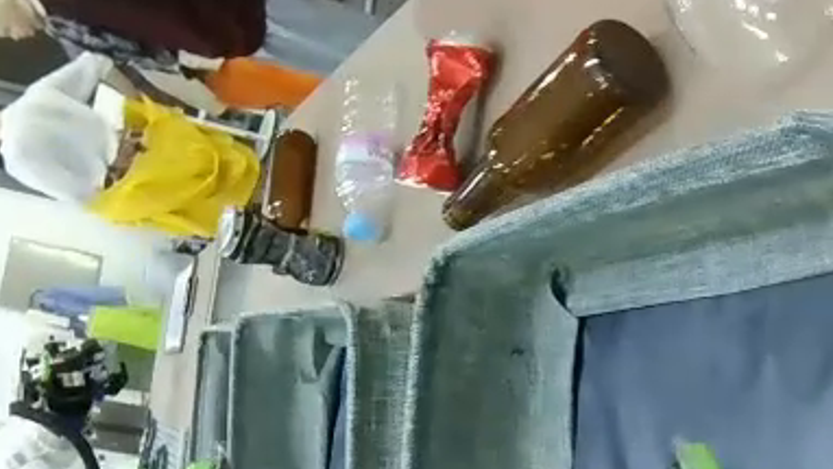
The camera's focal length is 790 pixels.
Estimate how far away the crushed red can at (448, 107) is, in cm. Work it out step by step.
Physical size ~ 11.6 cm
Edge pixels: (429, 187), (465, 39)
Size in pixels = sqrt((465 - 429)**2 + (187 - 39)**2) = 152 px
Distance = focal length * physical size / size in pixels = 790 * 11.6 / 152 = 60.3 cm
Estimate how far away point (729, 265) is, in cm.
33.5
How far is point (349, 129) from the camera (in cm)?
75.7
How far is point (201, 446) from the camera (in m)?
1.037
